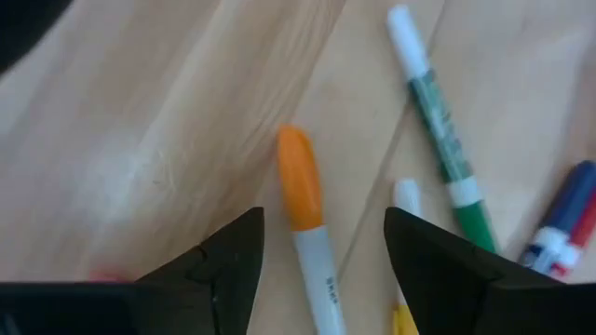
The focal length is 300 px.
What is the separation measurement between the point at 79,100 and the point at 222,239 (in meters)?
0.071

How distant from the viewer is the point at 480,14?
0.492 ft

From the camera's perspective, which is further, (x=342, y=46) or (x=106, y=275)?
(x=342, y=46)

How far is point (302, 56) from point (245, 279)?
88 mm

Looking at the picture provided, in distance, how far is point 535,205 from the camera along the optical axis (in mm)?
154

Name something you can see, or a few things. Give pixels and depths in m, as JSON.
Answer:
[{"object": "green marker", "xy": [442, 148], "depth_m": 0.129}, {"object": "orange marker", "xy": [307, 223], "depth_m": 0.111}]

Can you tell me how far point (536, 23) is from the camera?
161mm

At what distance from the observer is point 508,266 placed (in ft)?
0.211

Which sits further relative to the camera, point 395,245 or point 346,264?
point 346,264

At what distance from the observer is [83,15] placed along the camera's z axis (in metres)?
0.101

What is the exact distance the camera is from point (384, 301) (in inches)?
5.00

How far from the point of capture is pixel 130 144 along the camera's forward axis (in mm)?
103

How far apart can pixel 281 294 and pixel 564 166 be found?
165 millimetres

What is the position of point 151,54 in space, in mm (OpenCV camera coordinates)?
(-53, -41, 106)

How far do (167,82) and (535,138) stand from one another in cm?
17.9

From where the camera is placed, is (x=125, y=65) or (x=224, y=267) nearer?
(x=224, y=267)

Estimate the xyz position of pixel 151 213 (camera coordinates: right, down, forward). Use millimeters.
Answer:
(-51, 15, 104)

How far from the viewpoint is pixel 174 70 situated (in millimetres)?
108
